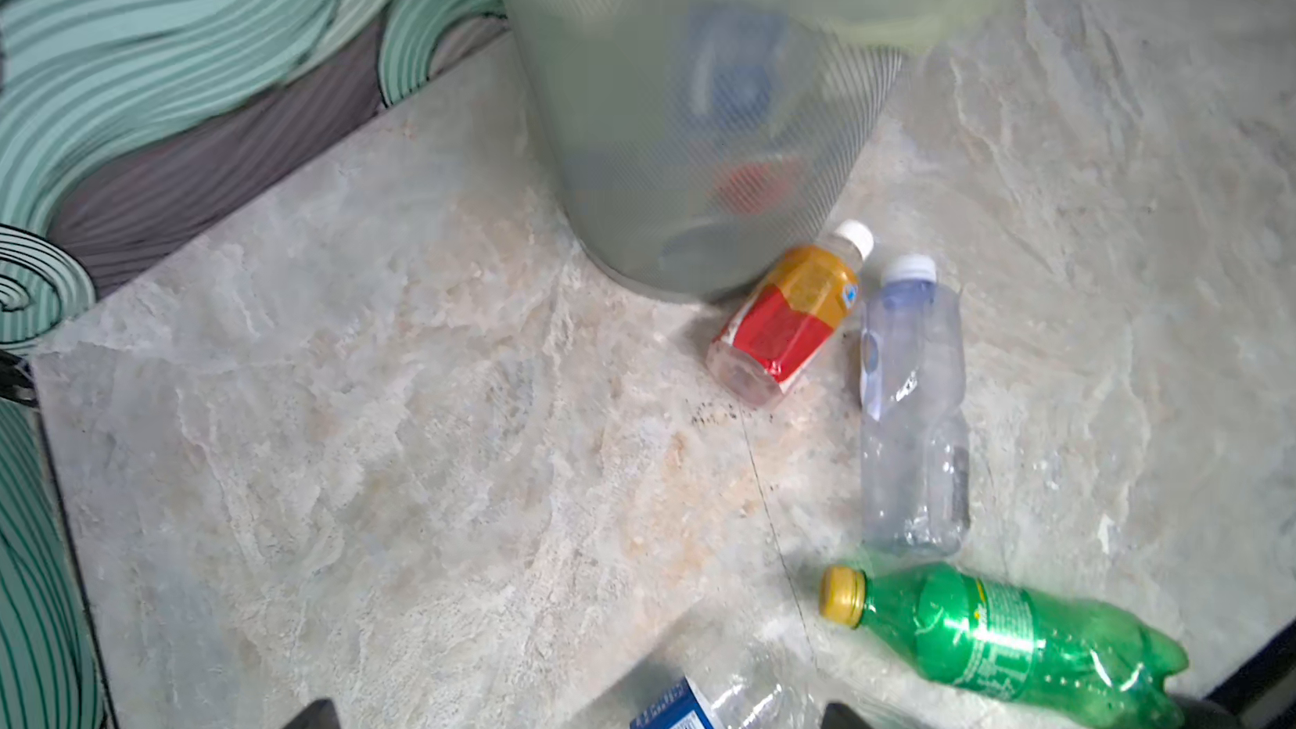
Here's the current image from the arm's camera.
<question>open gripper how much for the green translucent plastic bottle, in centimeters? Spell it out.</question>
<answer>Six centimetres</answer>
